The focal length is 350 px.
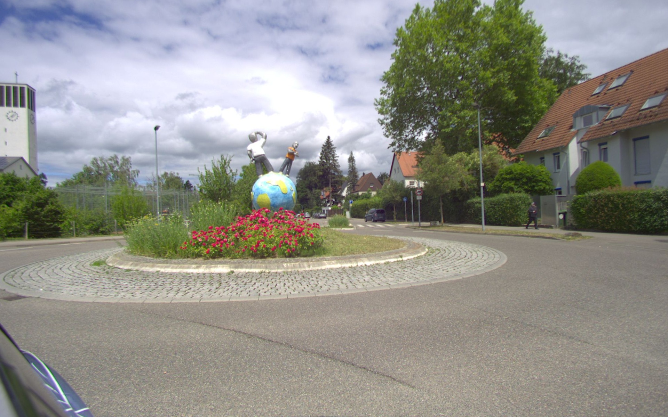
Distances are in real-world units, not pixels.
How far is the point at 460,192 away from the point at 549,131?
8.39 meters

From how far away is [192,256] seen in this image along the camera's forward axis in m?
9.72

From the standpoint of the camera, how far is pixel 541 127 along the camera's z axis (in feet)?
100

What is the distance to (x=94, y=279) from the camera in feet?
26.5

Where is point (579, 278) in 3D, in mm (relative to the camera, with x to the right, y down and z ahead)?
(4977, 1364, 6883)

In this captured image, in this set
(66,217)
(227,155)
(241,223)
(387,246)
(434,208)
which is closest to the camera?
(241,223)

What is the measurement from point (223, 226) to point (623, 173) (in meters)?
24.9

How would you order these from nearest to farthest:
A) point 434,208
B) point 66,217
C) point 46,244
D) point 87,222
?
point 46,244 → point 66,217 → point 87,222 → point 434,208

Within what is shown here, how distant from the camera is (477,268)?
820 cm

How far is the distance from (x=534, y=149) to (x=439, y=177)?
8585 millimetres

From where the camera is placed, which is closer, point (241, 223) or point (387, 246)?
point (241, 223)

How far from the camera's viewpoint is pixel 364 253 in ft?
33.4

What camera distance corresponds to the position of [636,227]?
17258mm

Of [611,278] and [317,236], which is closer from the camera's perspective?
[611,278]

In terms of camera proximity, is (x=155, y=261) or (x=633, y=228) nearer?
(x=155, y=261)

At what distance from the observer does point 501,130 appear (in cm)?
3647

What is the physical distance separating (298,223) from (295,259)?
2479 mm

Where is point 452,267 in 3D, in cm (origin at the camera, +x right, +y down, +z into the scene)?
(311, 145, 871)

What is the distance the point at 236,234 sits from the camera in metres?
9.57

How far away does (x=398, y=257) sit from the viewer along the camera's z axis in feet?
32.9

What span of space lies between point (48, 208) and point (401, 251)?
24.2 meters

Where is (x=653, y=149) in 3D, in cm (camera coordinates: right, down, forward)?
(1977, -344, 2112)

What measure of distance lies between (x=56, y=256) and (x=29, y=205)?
12117mm
